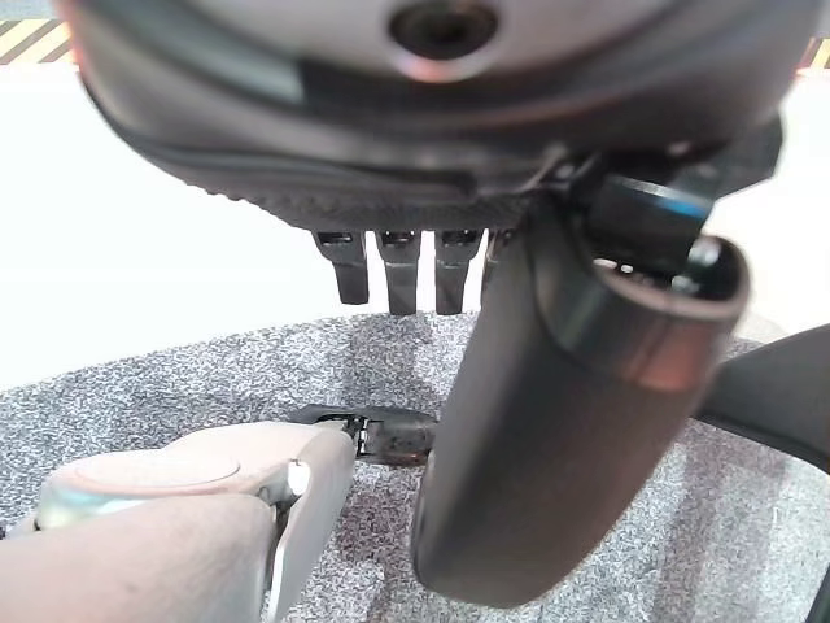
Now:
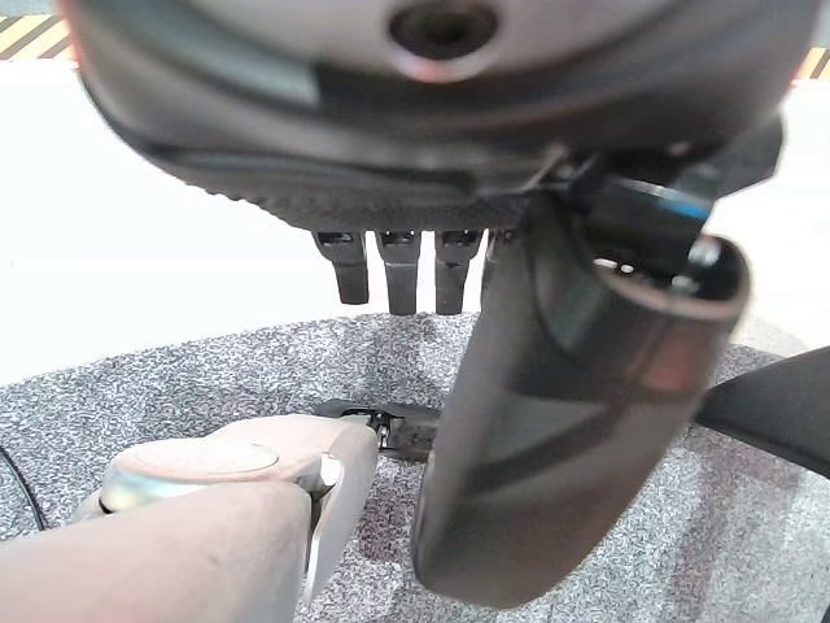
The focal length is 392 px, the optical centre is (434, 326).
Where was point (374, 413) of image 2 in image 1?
[351, 418]
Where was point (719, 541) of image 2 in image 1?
[707, 533]
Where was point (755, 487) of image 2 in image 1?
[742, 476]
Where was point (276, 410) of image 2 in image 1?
[249, 419]
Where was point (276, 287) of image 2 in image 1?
[246, 292]
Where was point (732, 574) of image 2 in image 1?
[722, 565]
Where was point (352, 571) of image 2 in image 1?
[334, 583]
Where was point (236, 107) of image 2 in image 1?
on the gripper
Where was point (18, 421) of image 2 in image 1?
out of view
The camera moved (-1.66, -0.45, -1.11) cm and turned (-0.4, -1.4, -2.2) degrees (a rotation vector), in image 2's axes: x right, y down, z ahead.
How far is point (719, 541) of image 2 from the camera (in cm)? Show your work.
Match in image 1: (707, 533)
Lens distortion: small
Corrected for the turn = (707, 533) rotated by (0.4, 1.4, 2.2) degrees = (712, 544)
Shift in x = 712 − 719 = -7 px, too small to triangulate
Depth ≈ 54.7 cm
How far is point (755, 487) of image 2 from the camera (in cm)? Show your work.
Match in image 1: (742, 476)
Lens distortion: small
Corrected for the turn = (742, 476) rotated by (0.4, 1.4, 2.2) degrees = (751, 488)
Shift in x = 751 − 755 = -4 px, too small to triangulate
Depth ≈ 56.9 cm
